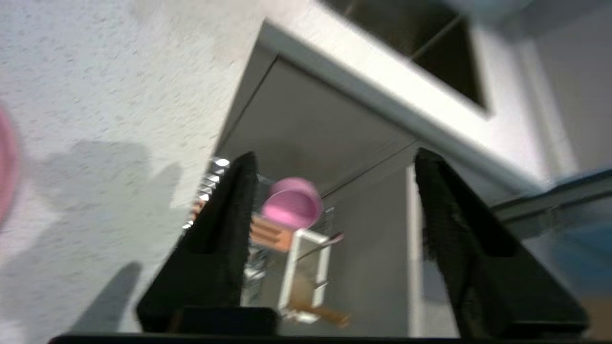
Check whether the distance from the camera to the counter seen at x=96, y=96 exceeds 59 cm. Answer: No
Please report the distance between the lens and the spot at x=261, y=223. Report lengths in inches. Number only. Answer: 24
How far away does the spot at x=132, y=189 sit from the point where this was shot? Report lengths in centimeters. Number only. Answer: 25
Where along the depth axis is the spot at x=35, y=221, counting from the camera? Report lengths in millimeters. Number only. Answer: 216
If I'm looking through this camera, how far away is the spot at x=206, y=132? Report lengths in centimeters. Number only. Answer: 31
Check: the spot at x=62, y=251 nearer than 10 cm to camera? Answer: No
